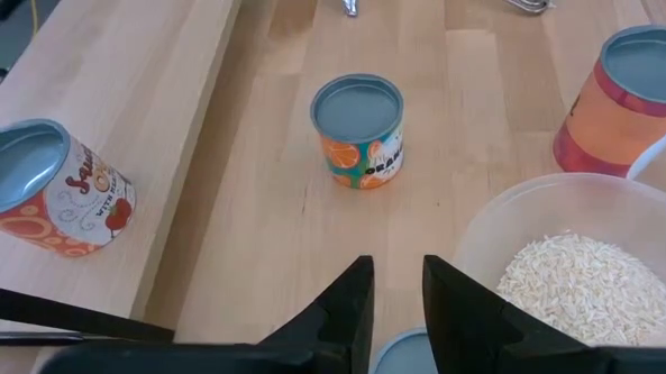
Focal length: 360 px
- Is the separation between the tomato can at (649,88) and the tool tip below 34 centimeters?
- yes
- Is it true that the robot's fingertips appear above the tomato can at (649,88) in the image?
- no
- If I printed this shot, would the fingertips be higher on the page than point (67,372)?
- yes
